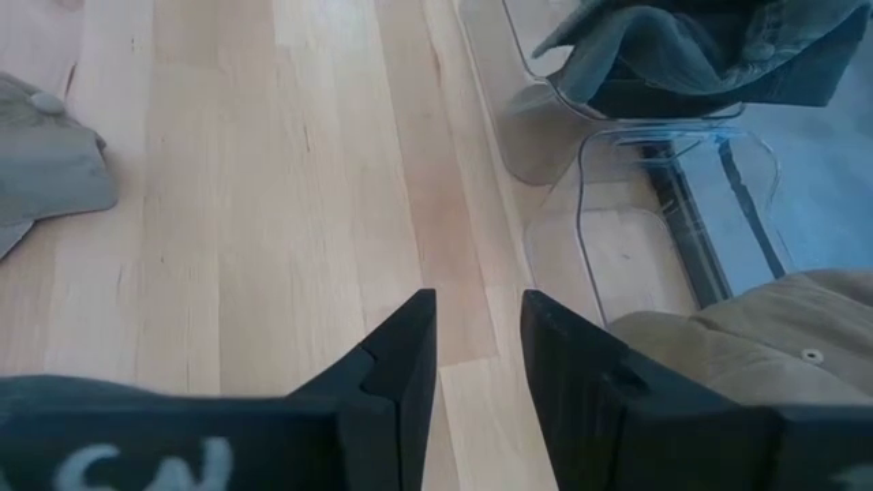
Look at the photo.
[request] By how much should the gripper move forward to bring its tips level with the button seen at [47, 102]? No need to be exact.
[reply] 0.21 m
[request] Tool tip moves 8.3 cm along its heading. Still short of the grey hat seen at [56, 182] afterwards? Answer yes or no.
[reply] yes
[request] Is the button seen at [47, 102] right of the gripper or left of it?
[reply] left
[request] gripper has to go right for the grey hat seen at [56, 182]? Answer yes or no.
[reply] no
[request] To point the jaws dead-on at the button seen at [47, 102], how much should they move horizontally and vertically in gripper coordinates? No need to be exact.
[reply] left by 0.27 m; up by 0.04 m
